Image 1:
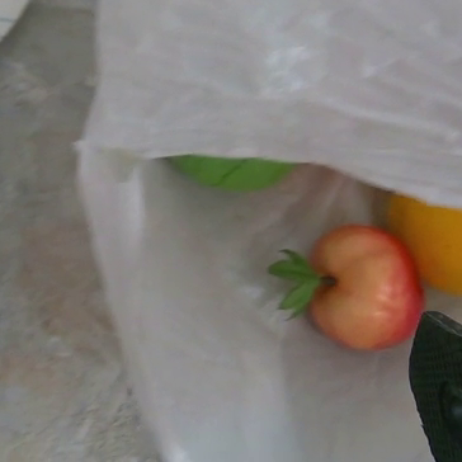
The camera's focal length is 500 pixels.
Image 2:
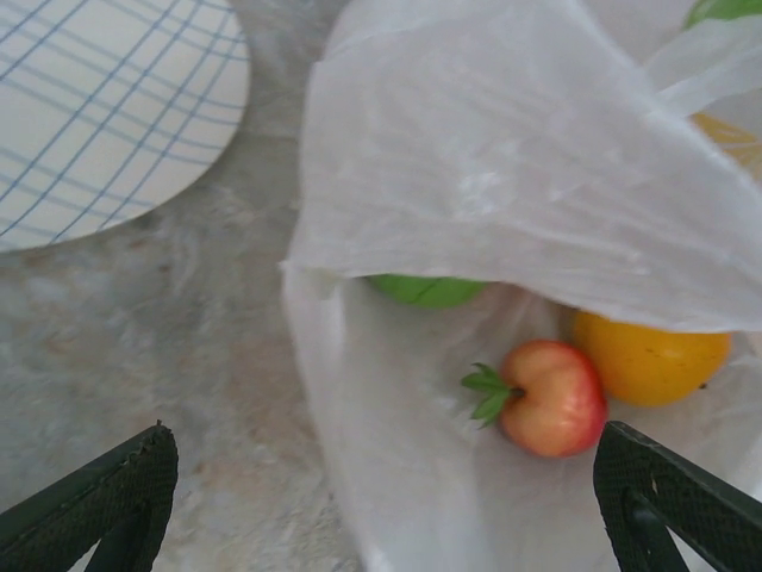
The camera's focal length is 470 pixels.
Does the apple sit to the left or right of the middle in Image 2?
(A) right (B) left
(A) right
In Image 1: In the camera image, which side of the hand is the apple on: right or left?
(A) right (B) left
(A) right
